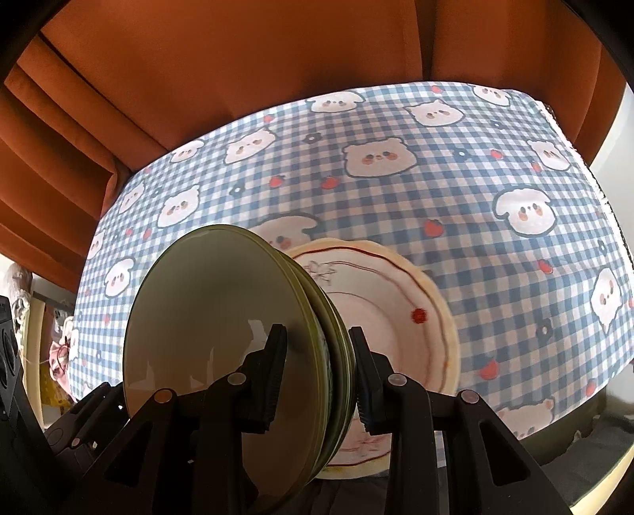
Which lies at a shorter distance from the camera: point 413,254 or point 272,228?
Point 413,254 is closest.
Along the viewing direction, how far away is point 466,394? Use cm.
Depth: 6.3 centimeters.
Distance of point 375,195 from the lens? Use cm.
That's 28.2 centimeters.
What's the camera's distance to point 148,312? Use cm.
Approximately 11.3 centimeters.
